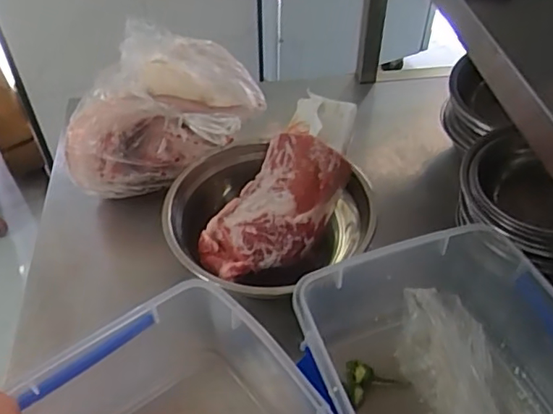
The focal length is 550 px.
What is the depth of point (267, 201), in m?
0.640
